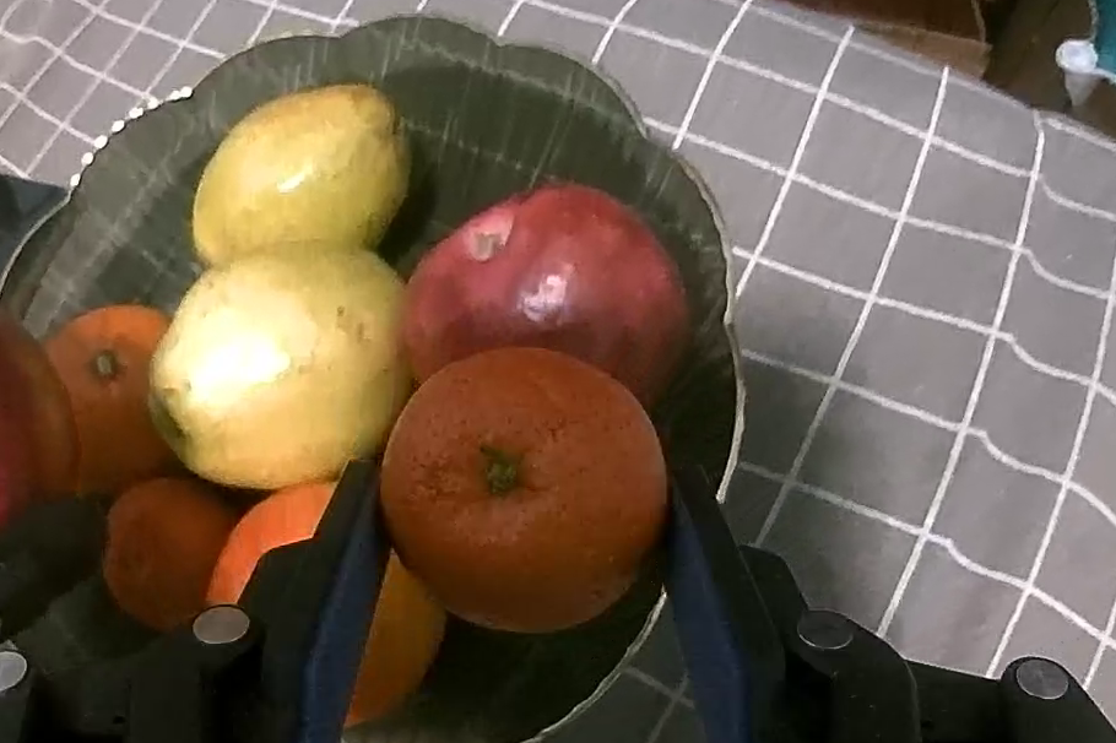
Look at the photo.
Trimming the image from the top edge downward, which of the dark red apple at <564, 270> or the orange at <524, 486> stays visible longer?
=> The orange
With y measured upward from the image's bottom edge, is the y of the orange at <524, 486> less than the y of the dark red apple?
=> Yes
